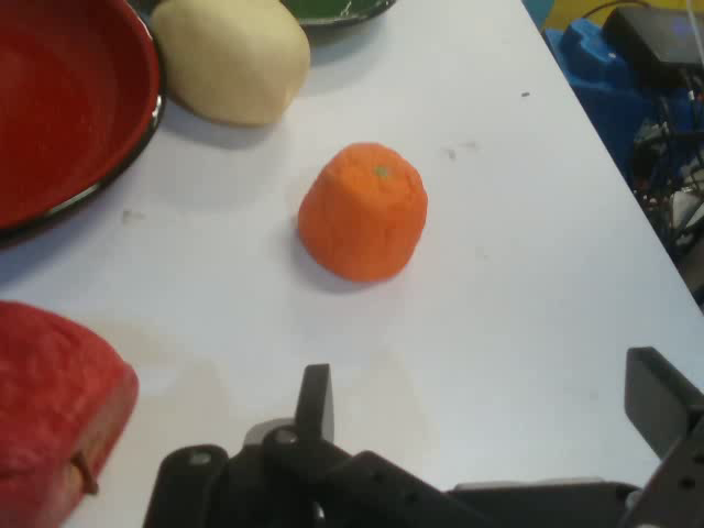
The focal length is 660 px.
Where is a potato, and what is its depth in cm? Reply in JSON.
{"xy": [231, 57], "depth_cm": 34.4}
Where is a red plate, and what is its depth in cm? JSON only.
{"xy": [66, 109], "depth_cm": 35.5}
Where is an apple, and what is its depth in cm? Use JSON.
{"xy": [51, 414], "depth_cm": 20.2}
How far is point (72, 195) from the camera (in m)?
0.281
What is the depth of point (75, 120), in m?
0.351
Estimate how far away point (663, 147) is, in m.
0.770
